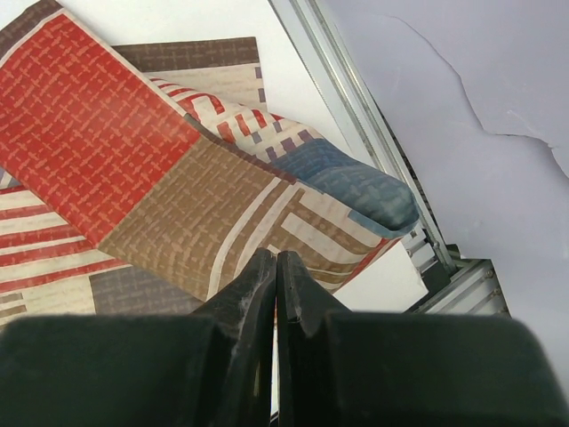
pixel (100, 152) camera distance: 315 mm
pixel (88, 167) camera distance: 310 mm
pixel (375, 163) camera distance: 481 mm
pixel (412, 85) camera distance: 448 mm
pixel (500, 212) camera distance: 442 mm
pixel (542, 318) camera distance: 461 mm
